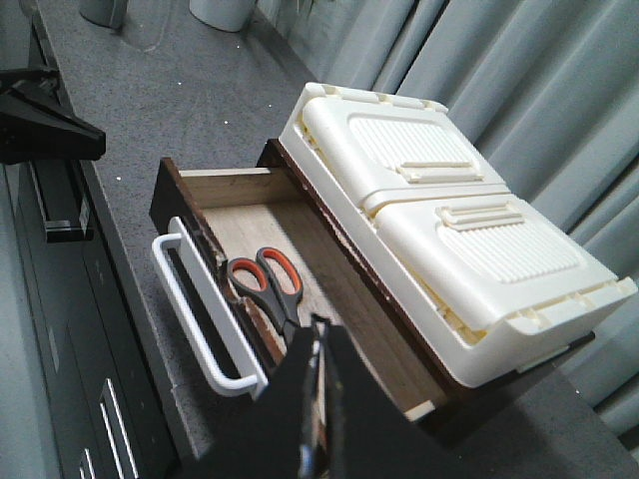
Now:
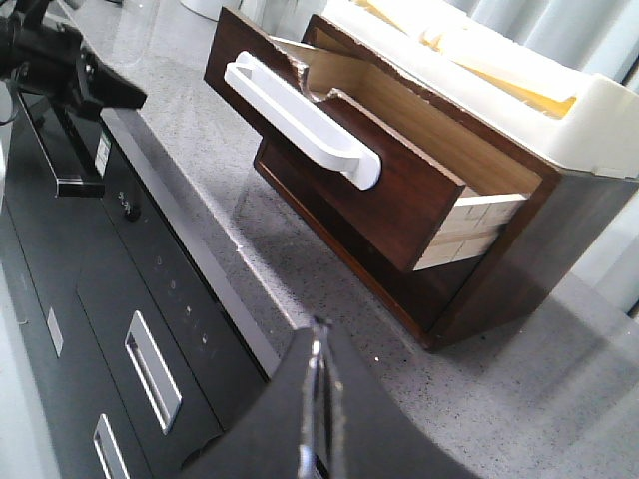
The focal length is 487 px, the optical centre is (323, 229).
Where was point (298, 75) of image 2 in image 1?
[216, 267]
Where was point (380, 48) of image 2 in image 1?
[322, 199]
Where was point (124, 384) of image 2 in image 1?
[98, 437]
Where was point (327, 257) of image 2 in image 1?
hidden
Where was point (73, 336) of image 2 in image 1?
[66, 365]
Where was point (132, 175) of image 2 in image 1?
[104, 253]
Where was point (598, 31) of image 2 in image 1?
[605, 108]
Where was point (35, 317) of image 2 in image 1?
[41, 326]
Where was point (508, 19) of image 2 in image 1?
[514, 76]
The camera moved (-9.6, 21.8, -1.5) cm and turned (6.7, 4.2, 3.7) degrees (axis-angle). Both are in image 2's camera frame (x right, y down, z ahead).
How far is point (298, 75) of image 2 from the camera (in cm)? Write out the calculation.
Same point in image 1: (216, 267)
Lens distortion: small
Corrected for the turn = (216, 267) rotated by (-6.7, -4.2, -3.7) degrees = (180, 335)
Shift in y = 335 - 75 = 260 px
Pixels from centre = 335 - 229 = 106 px
Depth = (focal length * move down - pixels from centre * move ahead) / shift = (487 * 21.8 - 106 * (-1.5)) / 260 = (10616.6 - (-159)) / 260 = 10775.6 / 260 = 41.4 cm
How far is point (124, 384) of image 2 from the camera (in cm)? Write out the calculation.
Same point in image 1: (98, 437)
Lens distortion: small
Corrected for the turn = (98, 437) rotated by (-6.7, -4.2, -3.7) degrees = (54, 535)
Shift in y = 535 - 384 = 151 px
Pixels from centre = 535 - 229 = 306 px
Depth = (focal length * move down - pixels from centre * move ahead) / shift = (487 * 21.8 - 306 * (-1.5)) / 151 = (10616.6 - (-459)) / 151 = 11075.6 / 151 = 73.3 cm
